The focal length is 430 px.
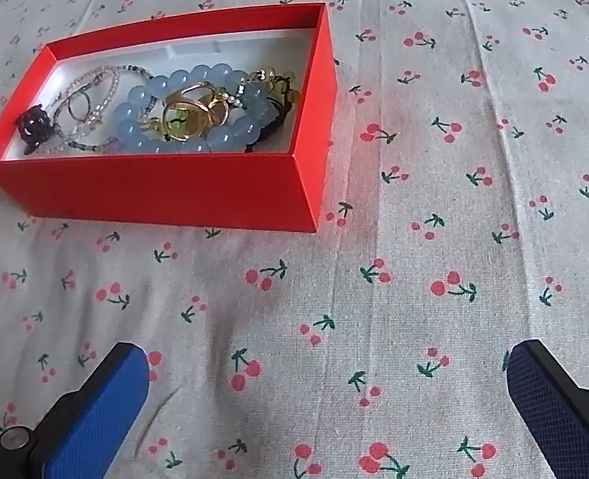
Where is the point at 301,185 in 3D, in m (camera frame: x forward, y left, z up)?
(0.159, -0.003, 0.020)

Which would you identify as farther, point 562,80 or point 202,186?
point 562,80

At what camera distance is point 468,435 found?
142mm

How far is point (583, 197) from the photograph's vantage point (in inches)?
6.80

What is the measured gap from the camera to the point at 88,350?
0.187 metres

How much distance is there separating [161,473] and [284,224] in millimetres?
120

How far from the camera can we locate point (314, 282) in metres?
0.179

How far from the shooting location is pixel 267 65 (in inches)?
7.43

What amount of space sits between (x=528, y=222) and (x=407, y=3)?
0.528 ft

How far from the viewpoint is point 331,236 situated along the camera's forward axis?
0.618ft

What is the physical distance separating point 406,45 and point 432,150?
81 millimetres

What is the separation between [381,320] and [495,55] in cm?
16.9

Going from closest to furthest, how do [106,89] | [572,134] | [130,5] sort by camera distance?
[572,134] → [106,89] → [130,5]

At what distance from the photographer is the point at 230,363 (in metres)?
0.174

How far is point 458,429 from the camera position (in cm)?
14.4

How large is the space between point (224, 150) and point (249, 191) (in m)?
0.020

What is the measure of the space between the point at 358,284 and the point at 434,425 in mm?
65

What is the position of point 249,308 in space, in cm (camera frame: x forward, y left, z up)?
(18.2, 1.9, -2.9)

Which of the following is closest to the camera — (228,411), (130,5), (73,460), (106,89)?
(73,460)

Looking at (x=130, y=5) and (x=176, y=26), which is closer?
(x=176, y=26)

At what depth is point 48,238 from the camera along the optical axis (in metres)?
0.220

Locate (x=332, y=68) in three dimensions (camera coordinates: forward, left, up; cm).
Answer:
(20.8, -1.9, 8.8)
